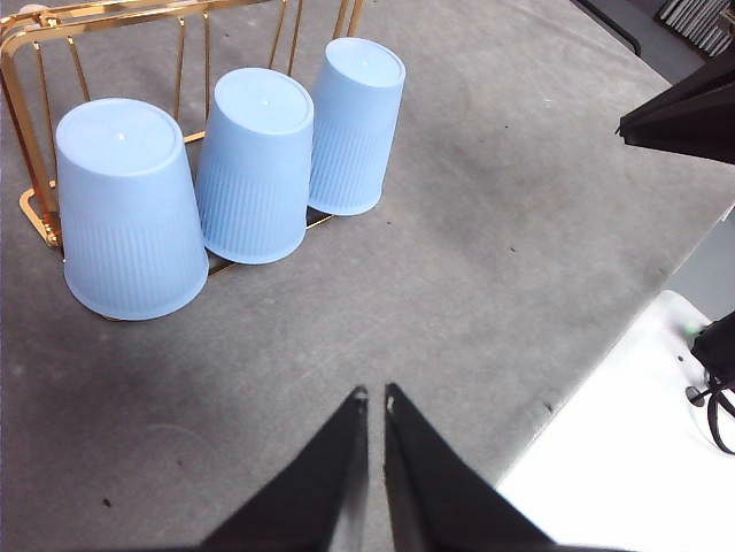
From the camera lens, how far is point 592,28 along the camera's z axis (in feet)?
2.759

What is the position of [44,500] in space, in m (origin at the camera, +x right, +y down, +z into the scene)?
(-0.185, 0.125, 0.291)

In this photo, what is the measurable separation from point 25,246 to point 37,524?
186 millimetres

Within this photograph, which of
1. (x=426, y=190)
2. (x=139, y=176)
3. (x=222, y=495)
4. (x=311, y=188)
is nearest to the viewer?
(x=139, y=176)

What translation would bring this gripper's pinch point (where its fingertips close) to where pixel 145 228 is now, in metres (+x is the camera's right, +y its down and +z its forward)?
(-0.120, -0.055, 0.147)

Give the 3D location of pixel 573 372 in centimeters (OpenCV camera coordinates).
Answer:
(17.2, 8.3, 45.5)

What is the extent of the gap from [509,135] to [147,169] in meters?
0.470

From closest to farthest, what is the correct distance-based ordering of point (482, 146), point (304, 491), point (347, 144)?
1. point (304, 491)
2. point (347, 144)
3. point (482, 146)

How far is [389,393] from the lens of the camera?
125mm

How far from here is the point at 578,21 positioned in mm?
839

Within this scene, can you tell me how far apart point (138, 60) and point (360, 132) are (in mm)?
277

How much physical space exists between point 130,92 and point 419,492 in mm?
494

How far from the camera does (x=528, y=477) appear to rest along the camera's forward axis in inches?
15.28

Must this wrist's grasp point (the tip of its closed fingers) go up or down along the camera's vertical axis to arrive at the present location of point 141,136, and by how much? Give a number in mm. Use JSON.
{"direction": "up", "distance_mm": 99}

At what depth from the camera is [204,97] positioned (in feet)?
1.627

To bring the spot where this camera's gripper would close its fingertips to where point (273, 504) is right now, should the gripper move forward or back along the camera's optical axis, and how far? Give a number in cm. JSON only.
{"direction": "back", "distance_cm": 4.7}

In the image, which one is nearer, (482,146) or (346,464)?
(346,464)

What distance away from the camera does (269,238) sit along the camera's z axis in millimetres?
342

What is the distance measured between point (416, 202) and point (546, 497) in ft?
0.917

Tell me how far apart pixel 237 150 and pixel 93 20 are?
89 millimetres

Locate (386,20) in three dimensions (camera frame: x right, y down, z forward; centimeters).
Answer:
(1.3, -32.8, 67.0)

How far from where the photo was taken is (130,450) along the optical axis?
12.51 inches

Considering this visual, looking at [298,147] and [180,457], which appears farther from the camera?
[180,457]

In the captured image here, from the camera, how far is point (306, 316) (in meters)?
0.403

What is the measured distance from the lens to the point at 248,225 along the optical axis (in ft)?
1.076

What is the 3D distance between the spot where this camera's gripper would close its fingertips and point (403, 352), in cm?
29.3

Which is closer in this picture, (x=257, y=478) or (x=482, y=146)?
(x=257, y=478)
